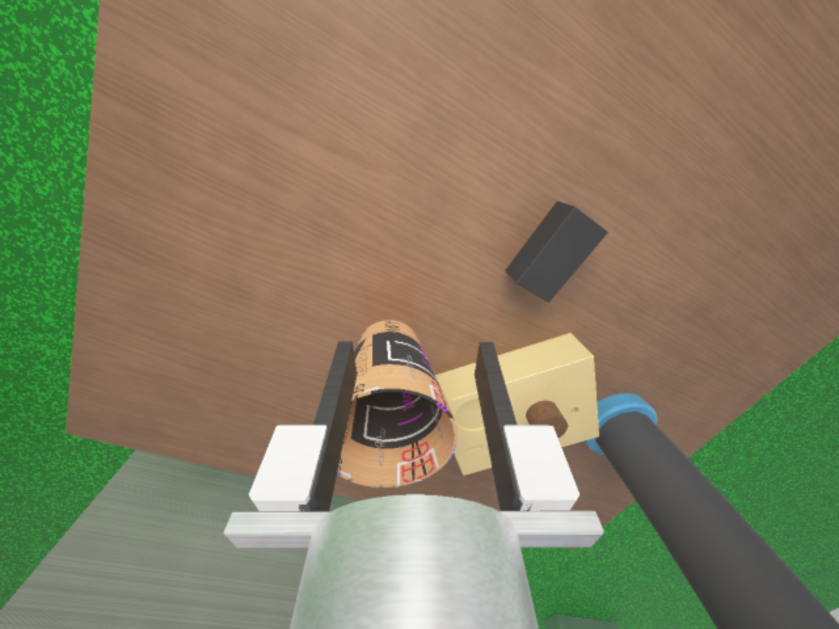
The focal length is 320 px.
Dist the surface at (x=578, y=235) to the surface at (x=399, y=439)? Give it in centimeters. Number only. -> 23
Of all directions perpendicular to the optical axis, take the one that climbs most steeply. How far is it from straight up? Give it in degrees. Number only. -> 62
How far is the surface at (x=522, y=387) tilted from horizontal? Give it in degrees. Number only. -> 0
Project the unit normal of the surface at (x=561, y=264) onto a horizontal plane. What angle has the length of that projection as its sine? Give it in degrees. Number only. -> 0
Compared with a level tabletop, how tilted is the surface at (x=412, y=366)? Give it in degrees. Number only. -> 82
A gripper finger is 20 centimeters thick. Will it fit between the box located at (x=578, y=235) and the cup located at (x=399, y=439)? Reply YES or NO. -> NO
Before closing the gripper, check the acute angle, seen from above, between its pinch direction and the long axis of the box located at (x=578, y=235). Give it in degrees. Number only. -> 59
